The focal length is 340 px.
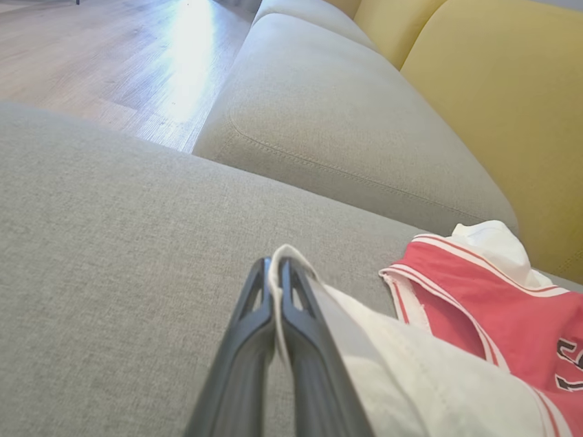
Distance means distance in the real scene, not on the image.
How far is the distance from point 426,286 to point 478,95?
824 mm

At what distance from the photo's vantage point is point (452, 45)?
1.09m

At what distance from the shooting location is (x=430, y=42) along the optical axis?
4.062 feet

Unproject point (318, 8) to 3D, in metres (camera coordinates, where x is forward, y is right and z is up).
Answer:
(1.784, 0.137, 1.082)

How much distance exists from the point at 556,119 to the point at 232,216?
0.69 metres

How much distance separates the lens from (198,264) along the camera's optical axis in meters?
0.20

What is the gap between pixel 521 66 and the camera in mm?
778

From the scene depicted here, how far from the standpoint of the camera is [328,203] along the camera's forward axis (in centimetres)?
34.0

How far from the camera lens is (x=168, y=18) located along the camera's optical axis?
6.715 ft

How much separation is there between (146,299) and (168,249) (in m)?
0.04

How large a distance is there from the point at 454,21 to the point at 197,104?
36.18 inches

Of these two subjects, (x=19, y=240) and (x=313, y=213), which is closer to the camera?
(x=19, y=240)

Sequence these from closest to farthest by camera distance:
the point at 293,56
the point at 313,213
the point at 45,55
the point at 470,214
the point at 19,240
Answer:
1. the point at 19,240
2. the point at 313,213
3. the point at 470,214
4. the point at 293,56
5. the point at 45,55

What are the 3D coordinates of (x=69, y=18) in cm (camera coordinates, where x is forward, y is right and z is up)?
(147.8, -100.0, 90.4)

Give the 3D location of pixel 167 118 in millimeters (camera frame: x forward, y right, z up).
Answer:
(1104, -409, 329)

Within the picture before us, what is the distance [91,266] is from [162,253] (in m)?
0.04

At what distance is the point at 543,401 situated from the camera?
0.13 meters

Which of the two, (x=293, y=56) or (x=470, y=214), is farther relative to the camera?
(x=293, y=56)

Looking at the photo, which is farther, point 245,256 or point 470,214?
point 470,214

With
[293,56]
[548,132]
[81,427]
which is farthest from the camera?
[293,56]

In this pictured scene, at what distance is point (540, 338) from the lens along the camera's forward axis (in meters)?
0.22

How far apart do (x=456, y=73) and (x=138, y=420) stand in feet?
3.79

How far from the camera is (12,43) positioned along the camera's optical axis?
1122mm
